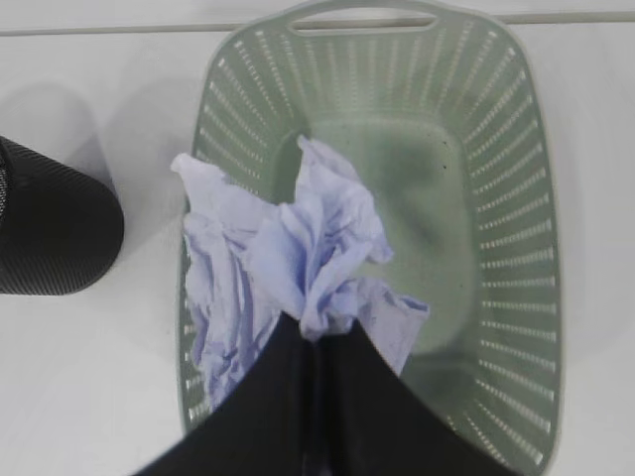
Say which is more distant from the camera: the green basket near (506, 249) or the crumpled pale-blue waste paper near (299, 253). green basket
Does the gap between the lens and the surface at (45, 371) exceed 200 mm? Write 1 for yes and 0 for no. 1
I'd like the distance from the camera to the surface at (289, 176). [millimeters] 299
Report the point-to-point distance between the green basket near (506, 249) and the surface at (233, 57). [millimeters] 165
how far away is the surface at (233, 57) from the camera in this shot
[millimeters] 235
